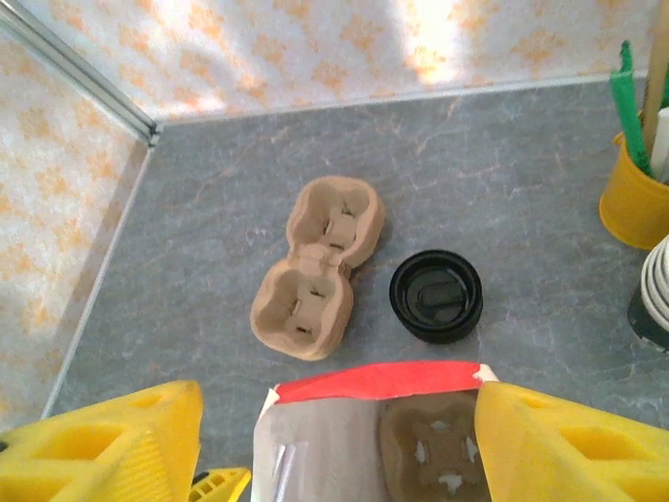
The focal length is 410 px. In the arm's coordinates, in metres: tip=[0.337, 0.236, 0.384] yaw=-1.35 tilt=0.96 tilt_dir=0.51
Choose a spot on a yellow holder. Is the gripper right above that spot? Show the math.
Yellow holder: at (632, 199)
Where the gripper would land: (480, 433)
Error right in the picture ≈ 0.164 m
Error up in the picture ≈ 0.188 m
Picture right, in the arm's axes = (cos(yaw), sin(yaw)) = (cos(-1.35), sin(-1.35)) = (0.219, -0.976)
Picture up, in the arm's axes = (-sin(yaw), cos(yaw)) = (0.976, 0.219)
Move = error right × picture right + error up × picture up = 0.164 × (0.219, -0.976) + 0.188 × (0.976, 0.219) = (0.219, -0.119) m
Goal = tip + move = (0.337, 0.236) + (0.219, -0.119) = (0.556, 0.117) m
Length of the move = √(0.219² + (-0.119)²) = 0.249 m
Lined up (within 0.02 m)? 0.249 ≥ 0.02, so no
